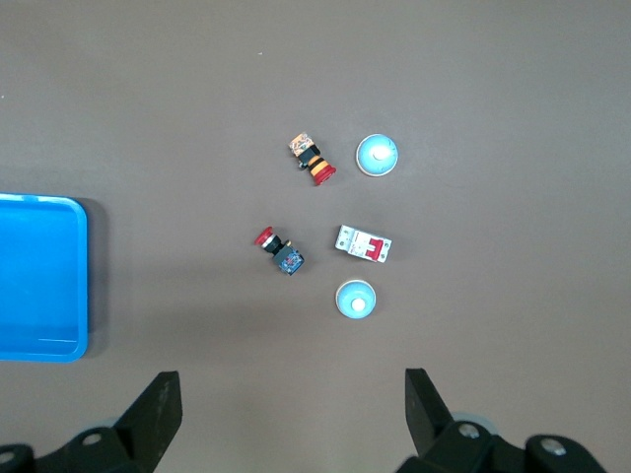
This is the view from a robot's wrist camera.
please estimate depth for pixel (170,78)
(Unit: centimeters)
~58.4 cm
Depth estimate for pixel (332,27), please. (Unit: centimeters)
~57.6 cm
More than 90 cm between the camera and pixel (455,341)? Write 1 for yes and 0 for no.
0
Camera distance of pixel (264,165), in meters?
~0.599 m
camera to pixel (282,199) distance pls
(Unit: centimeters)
~60.5 cm
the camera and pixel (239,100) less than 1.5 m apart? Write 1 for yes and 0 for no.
1
